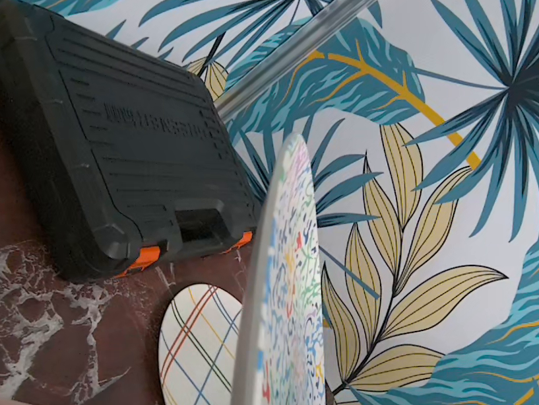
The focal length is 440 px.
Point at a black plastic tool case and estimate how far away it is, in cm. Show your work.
Pixel: (113, 127)
Endpoints: (73, 22), (166, 259)
Size in pixels = sqrt((166 - 73)^2 + (259 - 22)^2) = 255 px
Real size ≈ 27.3 cm
Depth = focal length * real size / size in pixels = 440 * 27.3 / 255 = 47.1 cm
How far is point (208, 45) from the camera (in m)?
0.71
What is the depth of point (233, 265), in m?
0.72
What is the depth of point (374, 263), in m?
0.80
